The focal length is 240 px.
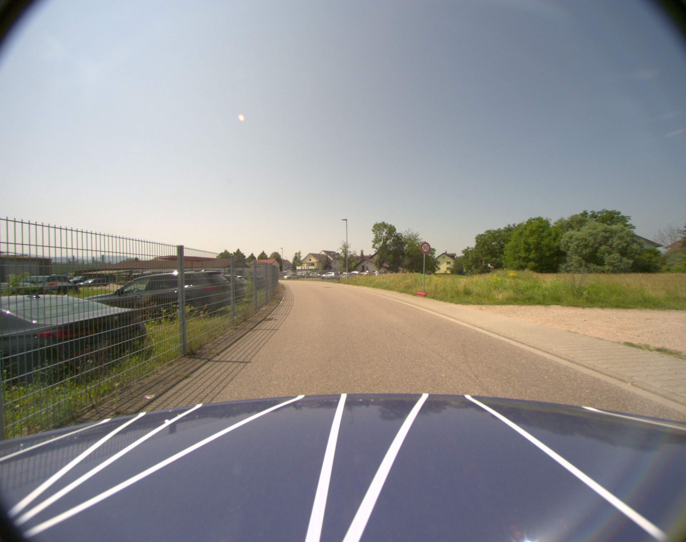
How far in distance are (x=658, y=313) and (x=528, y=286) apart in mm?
3746

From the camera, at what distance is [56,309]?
99.5 inches

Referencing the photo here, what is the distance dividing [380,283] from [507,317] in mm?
13145

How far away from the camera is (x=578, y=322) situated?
669 cm

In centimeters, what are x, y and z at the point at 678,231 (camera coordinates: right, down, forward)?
(6058, -756, 4360)

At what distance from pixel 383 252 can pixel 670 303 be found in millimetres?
61618

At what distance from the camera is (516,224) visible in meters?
53.4

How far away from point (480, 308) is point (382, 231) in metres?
60.7

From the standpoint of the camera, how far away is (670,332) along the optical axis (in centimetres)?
573

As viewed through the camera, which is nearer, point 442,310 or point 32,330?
point 32,330

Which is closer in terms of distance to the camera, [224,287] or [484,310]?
[224,287]

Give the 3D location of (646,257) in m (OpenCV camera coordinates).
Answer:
(50.80, -2.63, 40.43)

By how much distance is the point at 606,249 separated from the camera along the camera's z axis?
123 feet

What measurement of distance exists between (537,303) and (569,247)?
4536 centimetres

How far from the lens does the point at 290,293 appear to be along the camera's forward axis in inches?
761

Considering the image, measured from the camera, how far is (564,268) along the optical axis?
41.0 meters

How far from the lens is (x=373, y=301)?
13087 millimetres

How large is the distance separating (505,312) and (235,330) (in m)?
8.69

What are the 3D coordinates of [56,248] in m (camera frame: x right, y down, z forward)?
(-2.98, -0.26, 2.49)

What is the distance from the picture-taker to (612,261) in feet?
119

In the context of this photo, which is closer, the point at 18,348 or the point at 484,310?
the point at 18,348

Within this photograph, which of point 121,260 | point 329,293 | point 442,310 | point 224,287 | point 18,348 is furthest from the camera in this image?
point 329,293

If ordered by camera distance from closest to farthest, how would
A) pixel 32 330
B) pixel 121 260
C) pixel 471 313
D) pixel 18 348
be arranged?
pixel 18 348 < pixel 32 330 < pixel 121 260 < pixel 471 313
